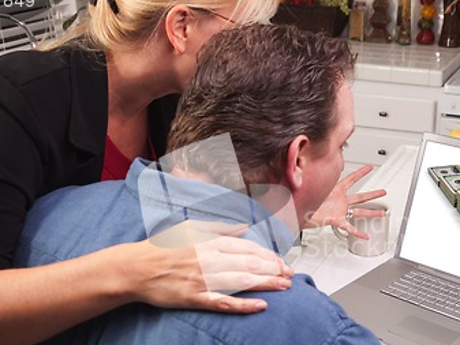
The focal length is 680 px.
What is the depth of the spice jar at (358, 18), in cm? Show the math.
Endpoints: (359, 0), (355, 40)
Physical span: about 21.9 cm
Span in pixels = sqrt((359 - 355)^2 + (40 - 0)^2) = 40 px
Depth = focal length * physical span / span in pixels = 680 * 21.9 / 40 = 372.3 cm
